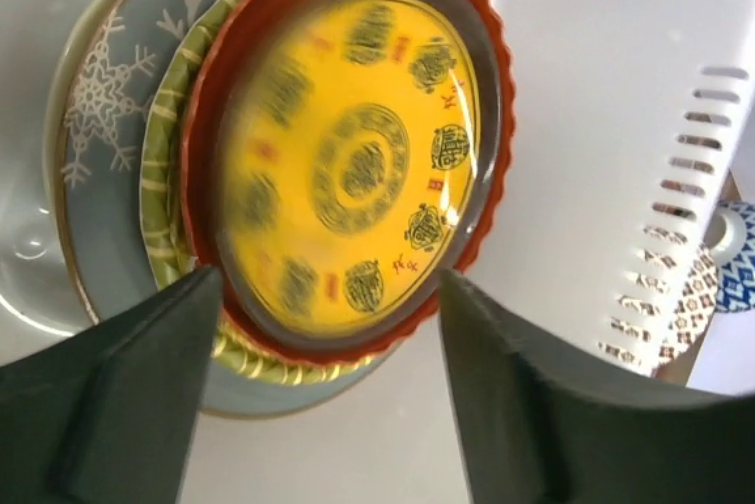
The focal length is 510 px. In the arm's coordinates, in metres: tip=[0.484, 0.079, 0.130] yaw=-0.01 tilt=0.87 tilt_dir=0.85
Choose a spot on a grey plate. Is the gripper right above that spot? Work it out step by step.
Grey plate: at (101, 138)
Where the gripper would land: (262, 243)
Gap right in the picture ≈ -0.044 m
Gap up in the picture ≈ 0.038 m
Picture right, in the arm's axes = (cos(yaw), sin(yaw)) = (cos(-0.01), sin(-0.01)) = (1.000, -0.010)
Picture up, in the arm's axes = (-sin(yaw), cos(yaw)) = (0.010, 1.000)
Move = gap right × picture right + gap up × picture up = -0.044 × (1.000, -0.010) + 0.038 × (0.010, 1.000) = (-0.044, 0.038) m
New position = tip + move = (0.484, 0.079) + (-0.044, 0.038) = (0.440, 0.117) m
Distance to move = √((-0.044)² + 0.038²) = 0.058 m
Lined up (within 0.02 m)? 0.058 ≥ 0.02, so no
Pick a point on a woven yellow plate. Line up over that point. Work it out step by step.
Woven yellow plate: at (166, 183)
Where the gripper would land: (262, 243)
Gap right in the picture ≈ -0.030 m
Gap up in the picture ≈ 0.024 m
Picture right, in the arm's axes = (cos(yaw), sin(yaw)) = (cos(-0.01), sin(-0.01)) = (1.000, -0.010)
Picture up, in the arm's axes = (-sin(yaw), cos(yaw)) = (0.010, 1.000)
Move = gap right × picture right + gap up × picture up = -0.030 × (1.000, -0.010) + 0.024 × (0.010, 1.000) = (-0.030, 0.024) m
New position = tip + move = (0.484, 0.079) + (-0.030, 0.024) = (0.454, 0.103) m
Distance to move = √((-0.030)² + 0.024²) = 0.038 m
Lined up before moving (within 0.02 m)? 0.038 ≥ 0.02, so no
